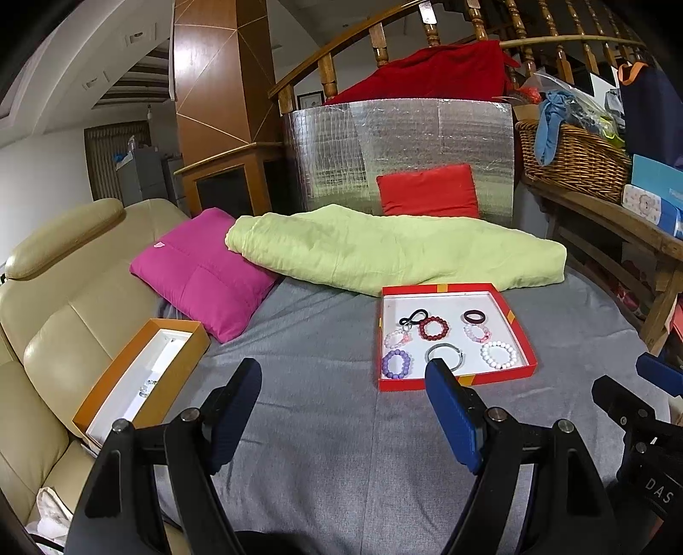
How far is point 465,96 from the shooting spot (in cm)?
76.5

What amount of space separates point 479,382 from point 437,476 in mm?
164

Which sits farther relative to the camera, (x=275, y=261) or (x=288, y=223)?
(x=288, y=223)

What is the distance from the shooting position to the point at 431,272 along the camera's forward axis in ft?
1.94

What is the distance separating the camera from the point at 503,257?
0.57 metres

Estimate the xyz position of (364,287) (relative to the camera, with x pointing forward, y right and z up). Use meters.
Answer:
(0.603, 0.053, 0.013)

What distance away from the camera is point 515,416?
0.28 m

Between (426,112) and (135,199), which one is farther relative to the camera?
(135,199)

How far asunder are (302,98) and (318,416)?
442.1cm

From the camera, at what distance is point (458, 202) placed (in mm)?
931

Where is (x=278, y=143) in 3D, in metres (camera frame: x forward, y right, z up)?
(1.004, -0.278, 0.665)

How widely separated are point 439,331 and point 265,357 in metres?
0.34

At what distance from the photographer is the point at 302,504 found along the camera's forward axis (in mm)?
243

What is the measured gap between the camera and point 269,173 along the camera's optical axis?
1.00m

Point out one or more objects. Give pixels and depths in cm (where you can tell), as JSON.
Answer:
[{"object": "orange box", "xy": [179, 376], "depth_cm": 43.6}, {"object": "beige leather sofa", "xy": [51, 308]}, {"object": "pink pillow", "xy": [201, 269], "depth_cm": 58.5}, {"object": "red box lid", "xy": [522, 337], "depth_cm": 38.4}, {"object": "green quilt", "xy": [397, 252], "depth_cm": 61.1}, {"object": "red cushion", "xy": [429, 190], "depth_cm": 96.4}]

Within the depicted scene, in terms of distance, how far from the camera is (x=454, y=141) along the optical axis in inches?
35.17

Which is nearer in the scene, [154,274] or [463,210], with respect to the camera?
[154,274]

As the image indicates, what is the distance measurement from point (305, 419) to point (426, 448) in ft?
0.58
